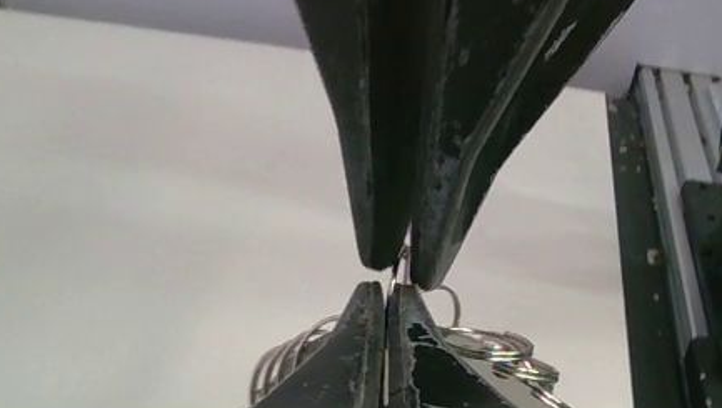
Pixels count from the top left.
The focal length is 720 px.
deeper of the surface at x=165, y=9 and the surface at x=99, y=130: the surface at x=165, y=9
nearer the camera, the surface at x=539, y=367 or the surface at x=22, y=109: the surface at x=539, y=367
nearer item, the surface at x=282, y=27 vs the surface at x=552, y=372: the surface at x=552, y=372
